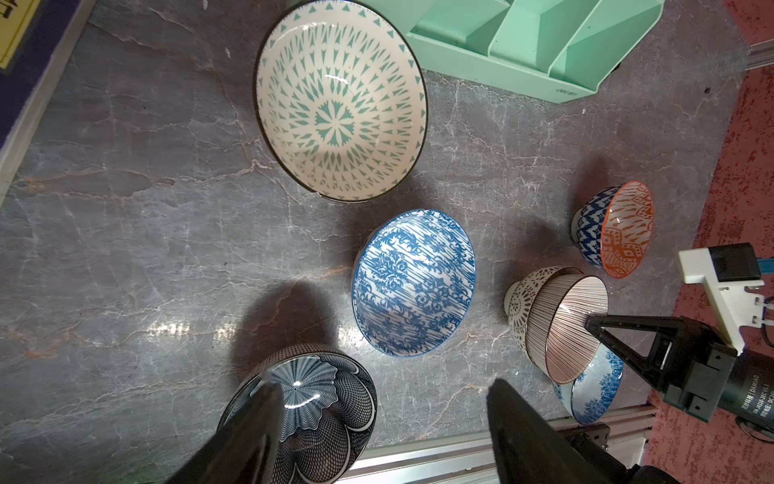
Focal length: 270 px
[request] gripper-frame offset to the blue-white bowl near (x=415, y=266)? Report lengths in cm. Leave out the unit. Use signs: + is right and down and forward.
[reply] (3.2, 5.7, 17.1)
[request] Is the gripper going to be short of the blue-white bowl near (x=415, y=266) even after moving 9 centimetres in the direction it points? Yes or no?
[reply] yes
